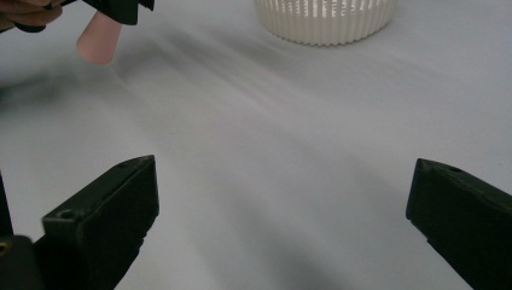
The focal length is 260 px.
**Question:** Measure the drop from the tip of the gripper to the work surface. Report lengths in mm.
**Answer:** To bring its tips level with the work surface, the hand must descend 60 millimeters.

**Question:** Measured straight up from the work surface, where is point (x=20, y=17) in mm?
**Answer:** Measured up from the work surface, point (x=20, y=17) is at 79 millimeters.

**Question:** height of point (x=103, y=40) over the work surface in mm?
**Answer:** Point (x=103, y=40) is 52 millimeters above the work surface.

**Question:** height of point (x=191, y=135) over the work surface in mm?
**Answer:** Measured up from the work surface, point (x=191, y=135) is at 0 millimeters.

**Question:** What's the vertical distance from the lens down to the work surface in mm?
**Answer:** The camera is 154 millimeters above the work surface.

